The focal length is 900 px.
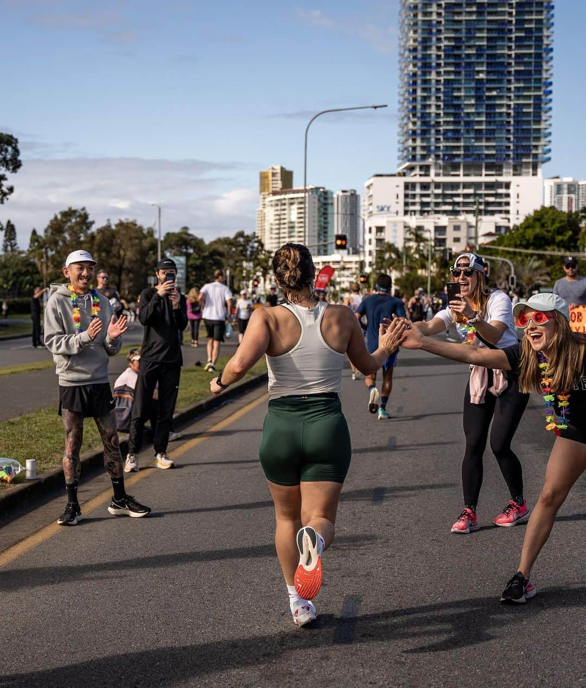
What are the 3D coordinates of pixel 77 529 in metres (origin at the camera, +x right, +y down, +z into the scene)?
(-1.60, 1.38, 6.69)

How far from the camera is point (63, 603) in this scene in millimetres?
5035

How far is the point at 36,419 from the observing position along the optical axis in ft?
38.3

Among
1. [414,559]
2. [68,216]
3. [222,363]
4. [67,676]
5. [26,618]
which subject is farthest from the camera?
[68,216]

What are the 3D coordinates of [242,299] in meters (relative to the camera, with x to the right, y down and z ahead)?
(-1.48, -1.29, 26.36)

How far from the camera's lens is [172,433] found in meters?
11.2

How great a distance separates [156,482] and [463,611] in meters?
4.24

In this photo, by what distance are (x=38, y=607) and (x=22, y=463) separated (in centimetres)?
380

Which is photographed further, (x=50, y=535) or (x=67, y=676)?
(x=50, y=535)

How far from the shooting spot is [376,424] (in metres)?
12.4

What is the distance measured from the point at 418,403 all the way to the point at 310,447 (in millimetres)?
10709

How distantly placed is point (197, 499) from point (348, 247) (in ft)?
148

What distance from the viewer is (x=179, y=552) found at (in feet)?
19.9

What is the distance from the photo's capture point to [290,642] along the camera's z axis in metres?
4.38

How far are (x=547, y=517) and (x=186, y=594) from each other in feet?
6.76

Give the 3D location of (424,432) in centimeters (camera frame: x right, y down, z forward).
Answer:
(168, 114, 1159)

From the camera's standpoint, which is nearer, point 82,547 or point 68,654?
point 68,654

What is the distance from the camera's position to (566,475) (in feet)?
15.9

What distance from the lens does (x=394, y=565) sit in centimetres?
573

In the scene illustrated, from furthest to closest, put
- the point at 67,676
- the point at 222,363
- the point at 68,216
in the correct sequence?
the point at 68,216 > the point at 222,363 > the point at 67,676

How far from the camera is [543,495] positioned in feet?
16.2

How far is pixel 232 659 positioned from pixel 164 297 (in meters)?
5.44
